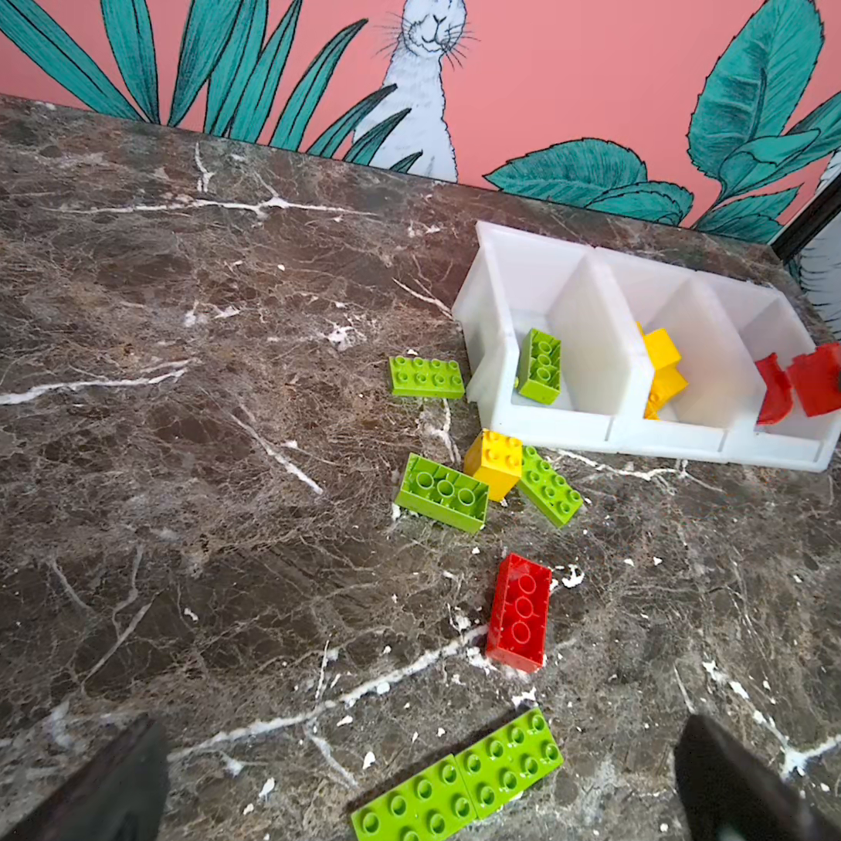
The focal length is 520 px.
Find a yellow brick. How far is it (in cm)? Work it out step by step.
Location: (496, 455)
Opposite edges: (475, 441), (518, 482)
Size in the image = √((518 − 475)² + (482 − 441)²) = 59 px
Real size ≈ 4.2 cm
Depth = focal length × real size / size in the image = 520 × 4.2 / 59 = 37.0 cm
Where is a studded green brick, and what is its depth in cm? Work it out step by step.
Location: (439, 493)
Opposite edges: (403, 478), (486, 510)
Size in the image = √((486 − 403)² + (510 − 478)²) = 89 px
Real size ≈ 6.4 cm
Depth = focal length × real size / size in the image = 520 × 6.4 / 89 = 37.4 cm
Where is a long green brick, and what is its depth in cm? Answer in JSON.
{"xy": [408, 822], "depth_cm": 27.5}
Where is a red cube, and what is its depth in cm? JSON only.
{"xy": [521, 593], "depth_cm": 35.1}
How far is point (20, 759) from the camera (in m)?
0.247
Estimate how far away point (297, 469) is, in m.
0.369
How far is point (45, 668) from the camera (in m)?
0.267
